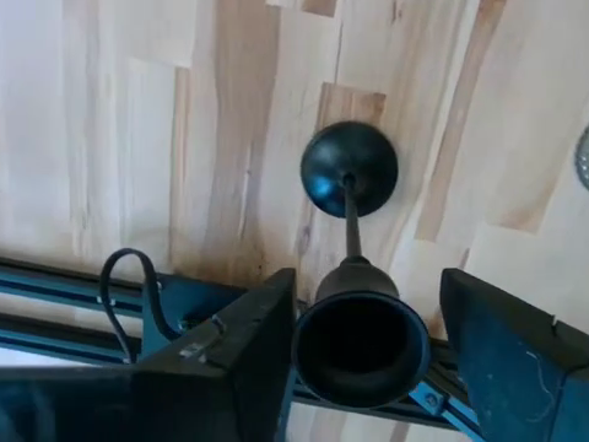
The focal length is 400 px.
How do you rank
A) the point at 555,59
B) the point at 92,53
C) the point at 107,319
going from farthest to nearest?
the point at 107,319
the point at 92,53
the point at 555,59

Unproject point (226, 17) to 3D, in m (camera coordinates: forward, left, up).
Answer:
(0.264, 0.044, 0.132)

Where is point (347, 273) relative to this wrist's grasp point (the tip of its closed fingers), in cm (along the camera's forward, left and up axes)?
(-0.7, 0.7, 0.7)

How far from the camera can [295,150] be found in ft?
0.93

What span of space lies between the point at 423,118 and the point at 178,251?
0.686 ft

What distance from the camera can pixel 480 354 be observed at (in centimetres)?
7.7

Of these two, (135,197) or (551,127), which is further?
(135,197)

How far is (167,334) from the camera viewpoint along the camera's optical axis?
1.031 feet

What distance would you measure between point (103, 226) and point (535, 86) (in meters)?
0.33

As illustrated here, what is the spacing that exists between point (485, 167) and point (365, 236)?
99mm

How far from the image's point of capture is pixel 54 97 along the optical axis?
0.973 feet

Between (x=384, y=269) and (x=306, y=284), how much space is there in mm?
63

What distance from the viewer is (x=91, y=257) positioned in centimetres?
33.3

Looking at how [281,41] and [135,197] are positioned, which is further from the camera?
[135,197]

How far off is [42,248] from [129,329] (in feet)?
0.31

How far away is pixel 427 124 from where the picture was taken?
0.27 meters

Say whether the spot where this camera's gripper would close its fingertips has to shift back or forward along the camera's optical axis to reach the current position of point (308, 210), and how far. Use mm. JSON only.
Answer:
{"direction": "forward", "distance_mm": 188}

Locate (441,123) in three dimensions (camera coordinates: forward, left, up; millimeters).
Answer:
(264, -100, 67)

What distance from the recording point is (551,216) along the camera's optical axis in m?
0.27

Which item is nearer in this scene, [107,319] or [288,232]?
[288,232]

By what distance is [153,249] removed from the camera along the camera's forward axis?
1.061ft

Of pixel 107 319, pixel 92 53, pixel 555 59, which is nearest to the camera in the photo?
pixel 555 59

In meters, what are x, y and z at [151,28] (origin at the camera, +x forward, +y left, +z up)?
(0.273, 0.094, 0.127)

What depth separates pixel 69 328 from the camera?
1.148ft

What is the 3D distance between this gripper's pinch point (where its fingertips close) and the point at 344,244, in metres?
0.19

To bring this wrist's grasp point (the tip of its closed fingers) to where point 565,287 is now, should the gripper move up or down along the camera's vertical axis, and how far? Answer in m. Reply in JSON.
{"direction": "down", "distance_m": 0.031}

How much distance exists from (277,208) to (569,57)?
221mm
